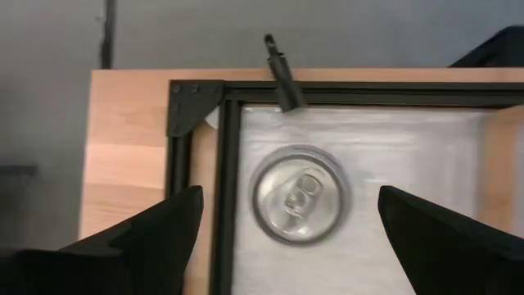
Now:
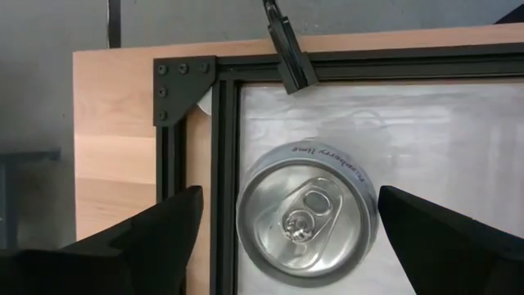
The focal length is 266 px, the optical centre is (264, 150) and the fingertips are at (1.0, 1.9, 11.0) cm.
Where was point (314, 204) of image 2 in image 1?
[308, 186]
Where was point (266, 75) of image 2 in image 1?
[264, 97]
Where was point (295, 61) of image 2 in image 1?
[289, 87]
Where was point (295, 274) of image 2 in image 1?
[294, 240]
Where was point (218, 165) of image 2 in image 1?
[221, 171]
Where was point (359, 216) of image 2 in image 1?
[338, 198]
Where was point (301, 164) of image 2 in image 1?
[298, 161]
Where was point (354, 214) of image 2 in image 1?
[336, 194]
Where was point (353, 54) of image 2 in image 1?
[335, 84]
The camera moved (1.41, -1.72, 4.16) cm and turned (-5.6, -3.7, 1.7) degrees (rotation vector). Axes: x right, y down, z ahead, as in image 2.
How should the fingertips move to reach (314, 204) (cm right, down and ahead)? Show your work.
Same point in image 1: (308, 186)
Lens distortion: small
With the camera's turn undone = (308, 186) rotated by (5.6, 3.7, -1.7) degrees = (326, 158)
Disparity in y = 158 − 204 = -46 px
Pixels from centre = 158 − 150 = 8 px
Depth = (focal length × move down − pixels from centre × move ahead) ÷ disparity = (266 × (-1.72) − 8 × 4.16) ÷ (-46) = (-457.52 − 33.28) ÷ (-46) = -490.8 ÷ (-46) = 10.7 cm
Right of the camera = (x − centre x) × depth ÷ focal length = (314 − 264) × 10.7 ÷ 266 = 2.0 cm
Down from the camera = (y − centre y) × depth ÷ focal length = (204 − 150) × 10.7 ÷ 266 = 2.2 cm
Offset = (right, down, depth) − fingertips = (2.0, 2.2, 10.7) − (1.0, 1.9, 11.0) = (1.0, 0.3, -0.3) cm
Between the fingers? yes
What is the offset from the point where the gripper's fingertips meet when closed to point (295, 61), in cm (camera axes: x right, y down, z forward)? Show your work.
Same point in image 1: (289, 87)
Lens distortion: small, but the parallax is too slight for a reliable depth
Depth by eye ≈ 20.3 cm
Right of the camera = (x − centre x) × depth ÷ focal length = (295 − 264) × 20.3 ÷ 266 = 2.4 cm
Down from the camera = (y − centre y) × depth ÷ focal length = (61 − 150) × 20.3 ÷ 266 = -6.8 cm
Offset = (right, down, depth) − fingertips = (2.4, -6.8, 20.3) − (1.0, 1.9, 11.0) = (1.4, -8.7, 9.3) cm
Between the fingers? no
